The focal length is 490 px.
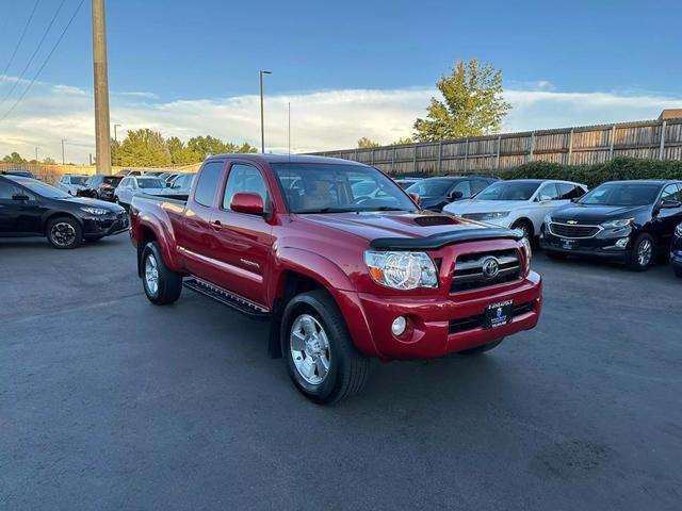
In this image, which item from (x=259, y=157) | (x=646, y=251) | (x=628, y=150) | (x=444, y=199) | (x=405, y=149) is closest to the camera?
(x=259, y=157)

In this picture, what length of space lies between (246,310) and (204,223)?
125 centimetres

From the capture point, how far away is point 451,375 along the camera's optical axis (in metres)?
4.27

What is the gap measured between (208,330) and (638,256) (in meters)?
7.87

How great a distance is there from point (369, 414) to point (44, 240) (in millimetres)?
12618

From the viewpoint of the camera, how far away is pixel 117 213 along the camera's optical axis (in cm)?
1192

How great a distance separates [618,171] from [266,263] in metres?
16.1

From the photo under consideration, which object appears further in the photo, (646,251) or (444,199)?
(444,199)

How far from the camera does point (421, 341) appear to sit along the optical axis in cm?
319

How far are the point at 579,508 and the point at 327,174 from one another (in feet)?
10.8

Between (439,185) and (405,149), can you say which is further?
(405,149)

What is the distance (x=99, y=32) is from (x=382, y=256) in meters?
25.1

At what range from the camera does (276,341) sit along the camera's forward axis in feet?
13.6

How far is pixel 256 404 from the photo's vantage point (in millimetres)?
3686

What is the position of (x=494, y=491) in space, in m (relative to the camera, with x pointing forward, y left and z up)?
(2.70, -0.85, -1.30)

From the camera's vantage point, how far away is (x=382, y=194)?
4.91 meters

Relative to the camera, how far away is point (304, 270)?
12.0 feet

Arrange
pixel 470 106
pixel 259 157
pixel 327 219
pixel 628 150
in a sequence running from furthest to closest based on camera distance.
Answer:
1. pixel 470 106
2. pixel 628 150
3. pixel 259 157
4. pixel 327 219

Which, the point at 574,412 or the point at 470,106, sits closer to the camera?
the point at 574,412

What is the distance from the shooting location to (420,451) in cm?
308

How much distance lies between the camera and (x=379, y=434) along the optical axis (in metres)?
3.28

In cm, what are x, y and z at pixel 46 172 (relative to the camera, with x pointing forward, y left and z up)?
(5181, 3115, 873)

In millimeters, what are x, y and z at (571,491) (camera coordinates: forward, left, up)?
(2713, -1277, -1307)
